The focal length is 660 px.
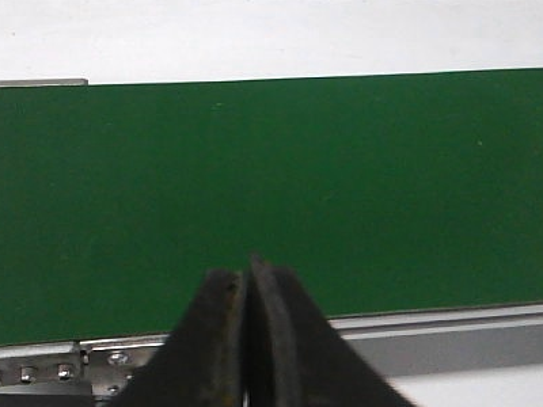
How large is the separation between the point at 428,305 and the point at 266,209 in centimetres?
8.6

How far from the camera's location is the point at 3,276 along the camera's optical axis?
0.289m

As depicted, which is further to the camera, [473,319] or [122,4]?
[122,4]

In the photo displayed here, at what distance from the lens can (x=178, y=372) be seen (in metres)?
0.079

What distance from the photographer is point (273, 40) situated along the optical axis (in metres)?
0.501

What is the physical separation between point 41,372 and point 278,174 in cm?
14.3

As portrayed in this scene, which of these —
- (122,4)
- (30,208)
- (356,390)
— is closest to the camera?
(356,390)

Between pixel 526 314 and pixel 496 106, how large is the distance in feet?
0.417

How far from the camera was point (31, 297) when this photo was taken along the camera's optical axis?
0.932 feet

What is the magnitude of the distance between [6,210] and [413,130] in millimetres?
214

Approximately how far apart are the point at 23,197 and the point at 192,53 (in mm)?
211

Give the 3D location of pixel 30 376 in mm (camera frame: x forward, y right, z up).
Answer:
(274, -98, -70)

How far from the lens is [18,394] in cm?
27.2

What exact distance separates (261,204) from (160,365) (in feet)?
0.807

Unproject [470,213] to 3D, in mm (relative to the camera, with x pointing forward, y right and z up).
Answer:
(337, 98, -5)

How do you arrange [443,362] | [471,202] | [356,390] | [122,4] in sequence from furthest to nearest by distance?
[122,4], [443,362], [471,202], [356,390]

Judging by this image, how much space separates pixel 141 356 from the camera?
28.4cm

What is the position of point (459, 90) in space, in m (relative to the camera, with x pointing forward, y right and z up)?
(0.389, 0.109, 0.066)

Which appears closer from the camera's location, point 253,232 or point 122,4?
point 253,232

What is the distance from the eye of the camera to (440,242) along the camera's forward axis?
0.324 m

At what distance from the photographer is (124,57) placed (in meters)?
0.474

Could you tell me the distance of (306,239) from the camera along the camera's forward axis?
0.317m

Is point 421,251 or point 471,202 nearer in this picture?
point 421,251
